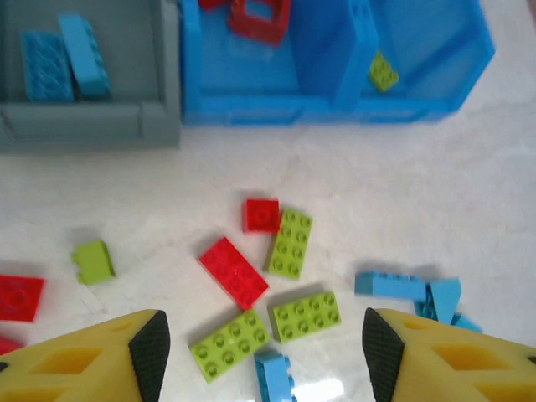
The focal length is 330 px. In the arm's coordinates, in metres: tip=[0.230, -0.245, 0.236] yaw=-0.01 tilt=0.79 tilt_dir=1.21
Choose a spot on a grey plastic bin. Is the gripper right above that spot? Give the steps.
Grey plastic bin: pixel (93, 135)
Where the gripper would land: (184, 305)
Offset right in the image ≈ -0.083 m
Offset up in the image ≈ 0.129 m
Image right, in the arm's axes = (cos(yaw), sin(yaw)) = (cos(-0.01), sin(-0.01)) = (1.000, -0.010)
Image up, in the arm's axes = (-sin(yaw), cos(yaw)) = (0.010, 1.000)
Move = offset right · image right + offset up · image up = -0.083 · (1.000, -0.010) + 0.129 · (0.010, 1.000) = (-0.082, 0.130) m
New position = tip + move = (0.230, -0.245) + (-0.082, 0.130) = (0.148, -0.115) m
Length of the move = √((-0.082)² + 0.130²) = 0.154 m
Lined up (within 0.02 m)? 0.154 ≥ 0.02, so no
